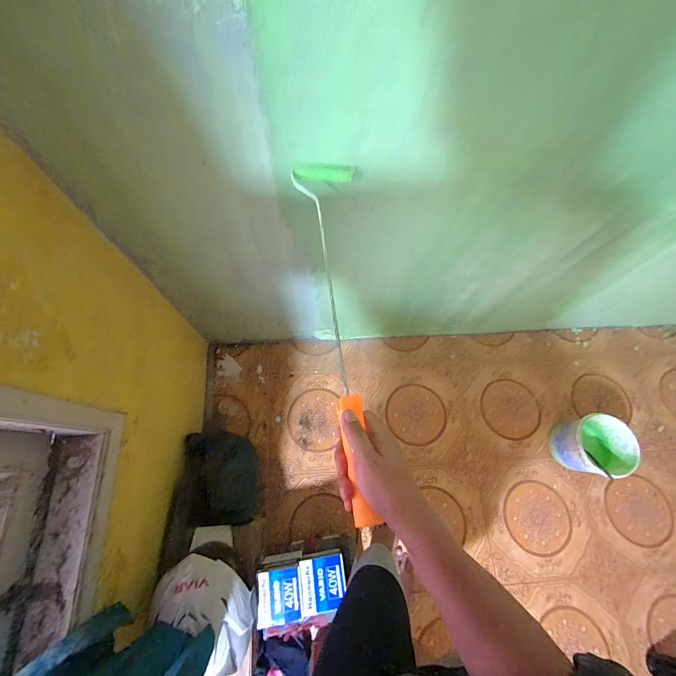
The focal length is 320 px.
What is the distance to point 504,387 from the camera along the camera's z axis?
1.325 m

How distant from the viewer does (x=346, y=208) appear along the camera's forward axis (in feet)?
2.267

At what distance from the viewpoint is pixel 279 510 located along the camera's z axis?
112.6 cm

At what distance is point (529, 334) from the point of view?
1.484m

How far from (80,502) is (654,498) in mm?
1845

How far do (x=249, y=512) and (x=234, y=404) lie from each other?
0.404 metres

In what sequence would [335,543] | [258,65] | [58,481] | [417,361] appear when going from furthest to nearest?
1. [417,361]
2. [335,543]
3. [58,481]
4. [258,65]

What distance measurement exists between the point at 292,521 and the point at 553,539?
0.944 m

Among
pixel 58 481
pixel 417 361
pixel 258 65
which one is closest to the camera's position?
pixel 258 65

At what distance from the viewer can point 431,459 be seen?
4.196 feet

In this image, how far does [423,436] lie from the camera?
1.302 meters

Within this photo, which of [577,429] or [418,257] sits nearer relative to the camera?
[418,257]

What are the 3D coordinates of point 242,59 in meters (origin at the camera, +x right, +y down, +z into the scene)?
(-0.129, -0.375, 0.431)

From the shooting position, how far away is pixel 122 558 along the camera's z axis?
0.742 metres

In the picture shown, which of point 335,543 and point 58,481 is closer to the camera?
point 58,481

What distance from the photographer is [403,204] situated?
70.9cm

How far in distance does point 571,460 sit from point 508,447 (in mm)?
202

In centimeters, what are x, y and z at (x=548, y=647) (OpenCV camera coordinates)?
(20.8, 30.6, 31.8)

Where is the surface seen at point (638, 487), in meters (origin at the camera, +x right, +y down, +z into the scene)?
(1.150, 0.572, 1.229)

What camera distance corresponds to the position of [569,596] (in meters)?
1.098

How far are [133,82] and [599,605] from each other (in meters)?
1.863

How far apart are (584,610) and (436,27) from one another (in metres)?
1.643
